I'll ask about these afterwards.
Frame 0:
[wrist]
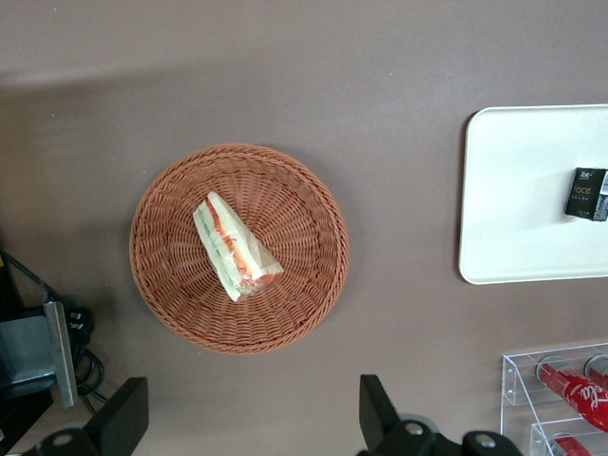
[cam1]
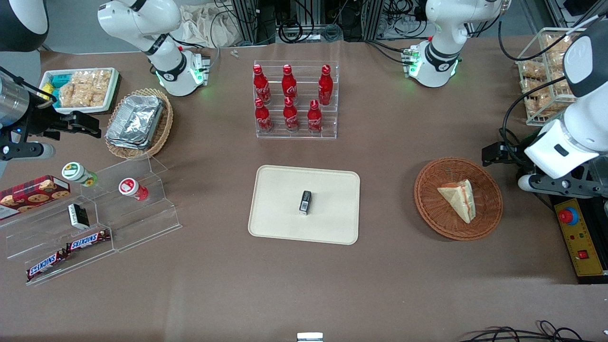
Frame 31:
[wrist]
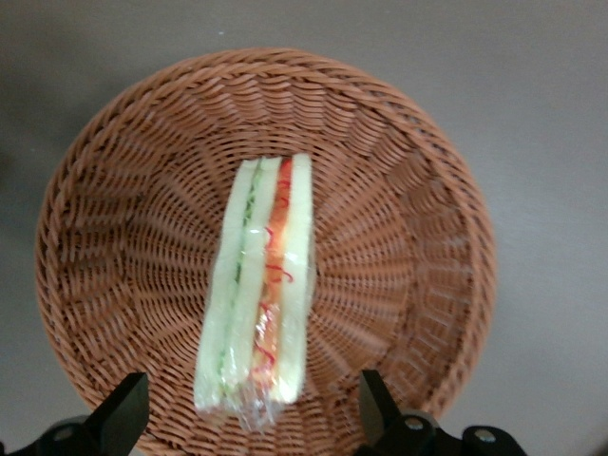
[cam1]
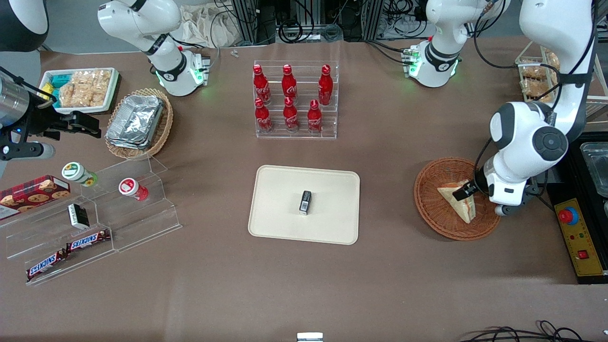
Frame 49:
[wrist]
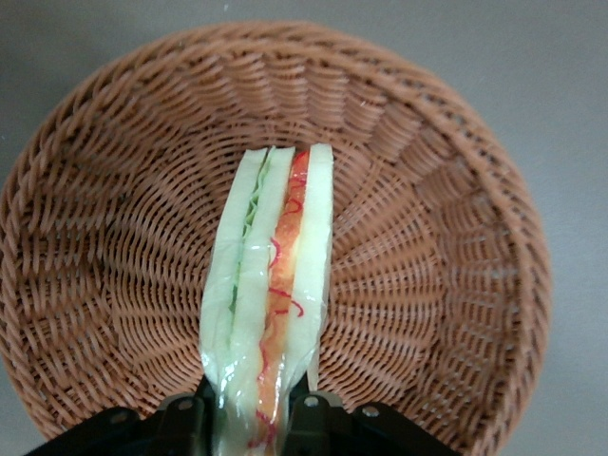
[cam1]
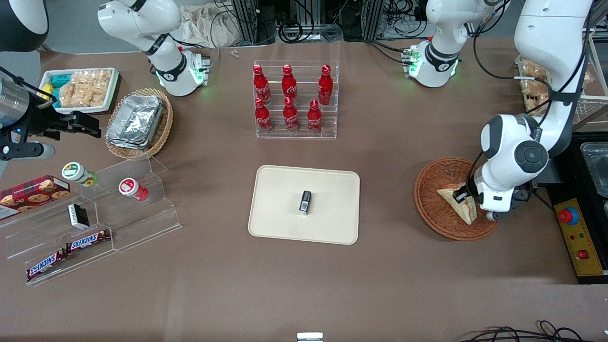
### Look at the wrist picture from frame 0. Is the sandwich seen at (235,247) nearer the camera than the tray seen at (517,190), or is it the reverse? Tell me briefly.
The sandwich is closer.

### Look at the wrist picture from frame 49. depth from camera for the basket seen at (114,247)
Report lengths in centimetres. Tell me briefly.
Approximately 23.1 cm.

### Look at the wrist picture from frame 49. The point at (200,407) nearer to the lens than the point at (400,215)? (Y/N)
Y

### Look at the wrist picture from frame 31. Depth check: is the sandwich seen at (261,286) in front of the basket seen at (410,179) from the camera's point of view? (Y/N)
Y

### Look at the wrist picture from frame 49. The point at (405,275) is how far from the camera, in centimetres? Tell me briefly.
About 22.5 cm.

